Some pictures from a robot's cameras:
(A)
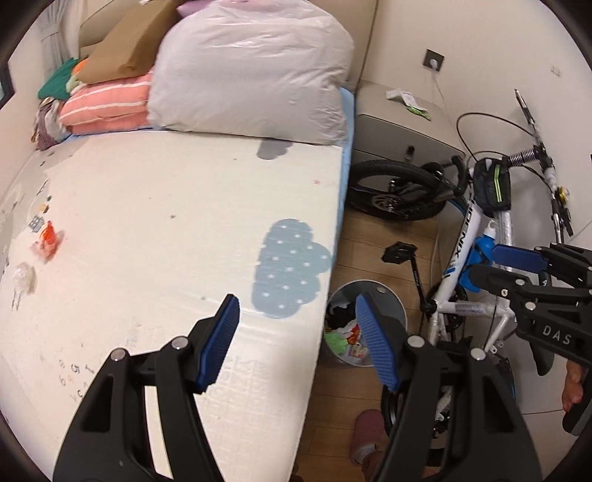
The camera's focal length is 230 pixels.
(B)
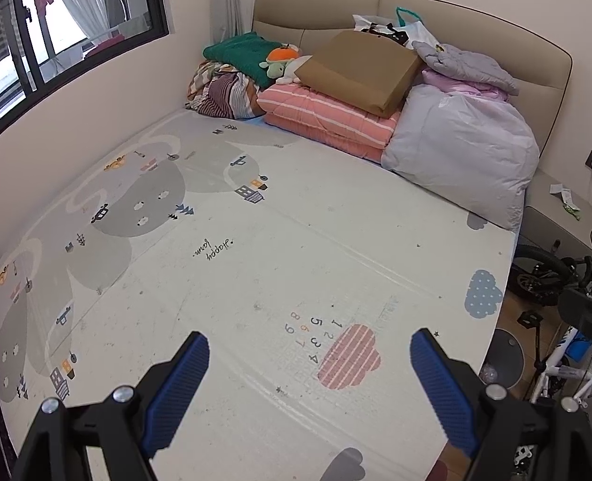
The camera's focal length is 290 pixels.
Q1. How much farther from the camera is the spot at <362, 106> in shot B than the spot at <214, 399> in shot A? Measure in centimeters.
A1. 66.1cm

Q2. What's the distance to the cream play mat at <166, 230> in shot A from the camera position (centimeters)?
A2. 34.8cm

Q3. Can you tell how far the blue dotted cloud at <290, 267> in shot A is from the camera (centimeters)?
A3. 33.0cm

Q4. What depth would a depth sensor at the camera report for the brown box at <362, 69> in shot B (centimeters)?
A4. 87.5cm

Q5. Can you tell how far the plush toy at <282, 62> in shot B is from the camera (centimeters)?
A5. 114.0cm

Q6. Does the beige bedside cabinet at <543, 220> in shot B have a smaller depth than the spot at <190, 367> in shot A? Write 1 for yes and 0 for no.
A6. 0

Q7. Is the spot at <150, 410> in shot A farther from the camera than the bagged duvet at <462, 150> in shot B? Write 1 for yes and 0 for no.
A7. 0

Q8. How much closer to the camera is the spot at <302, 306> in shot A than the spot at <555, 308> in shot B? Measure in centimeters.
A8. 72.1cm

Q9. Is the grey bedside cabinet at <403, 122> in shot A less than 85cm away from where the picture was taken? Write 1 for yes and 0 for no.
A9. 1

